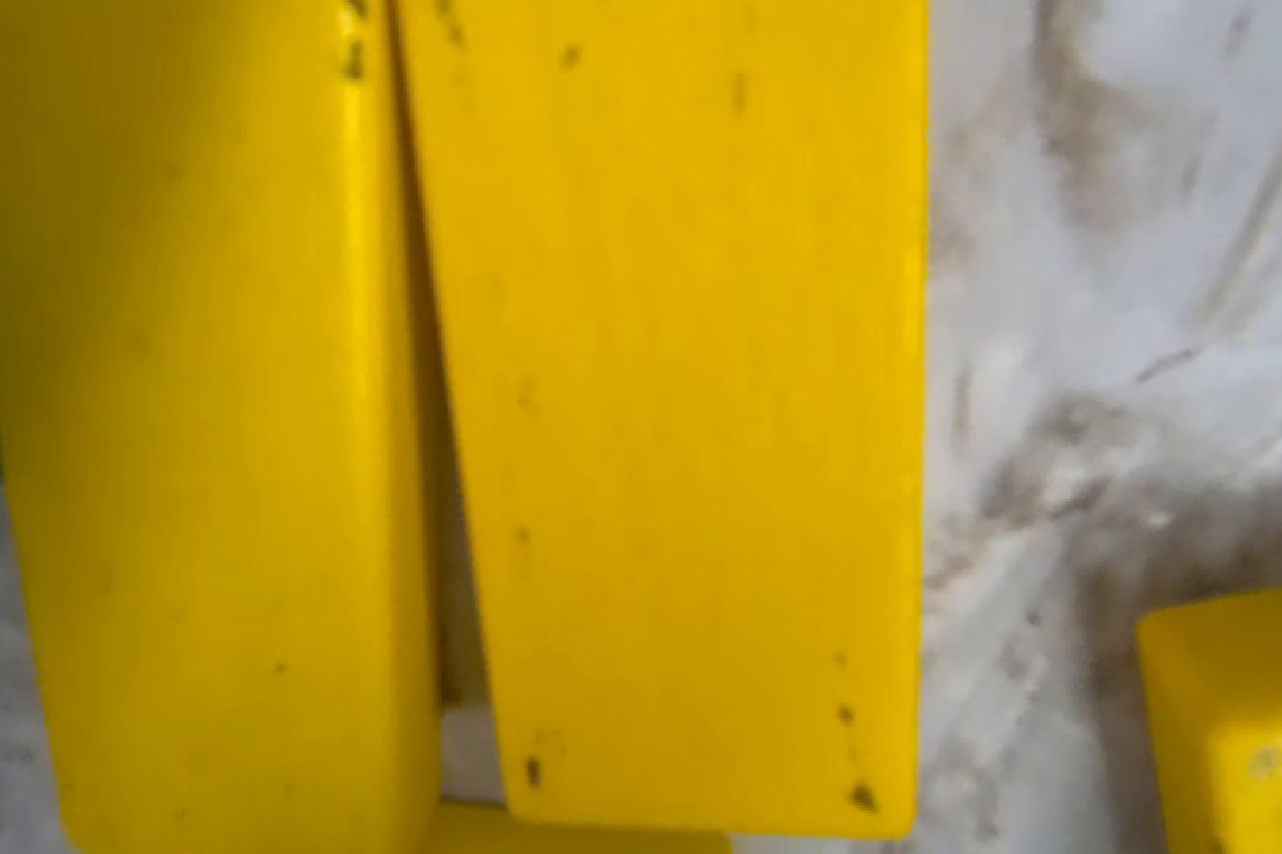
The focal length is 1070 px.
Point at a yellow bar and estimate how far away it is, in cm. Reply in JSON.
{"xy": [658, 18], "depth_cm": 5.8}
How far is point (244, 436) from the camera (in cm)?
7.2
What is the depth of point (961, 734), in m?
0.09
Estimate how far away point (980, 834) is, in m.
0.09
